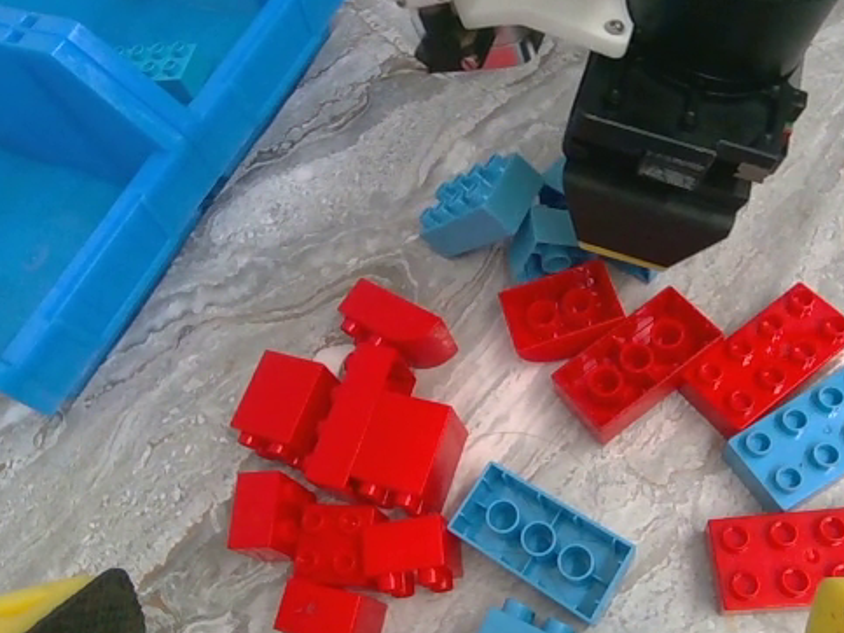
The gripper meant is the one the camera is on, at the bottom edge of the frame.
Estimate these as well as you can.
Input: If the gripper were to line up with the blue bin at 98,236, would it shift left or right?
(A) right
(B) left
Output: B
